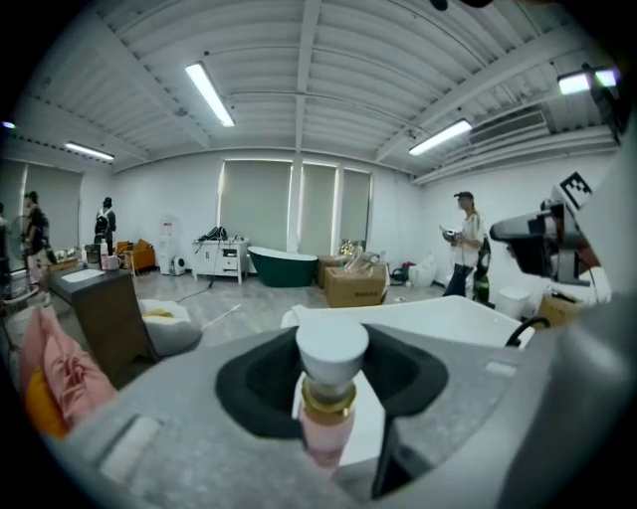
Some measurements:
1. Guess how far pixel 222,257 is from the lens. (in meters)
2.663 meters
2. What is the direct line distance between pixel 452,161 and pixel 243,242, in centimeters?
525.9 centimeters
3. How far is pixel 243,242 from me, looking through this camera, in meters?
2.898 meters
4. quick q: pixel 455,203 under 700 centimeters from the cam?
Yes
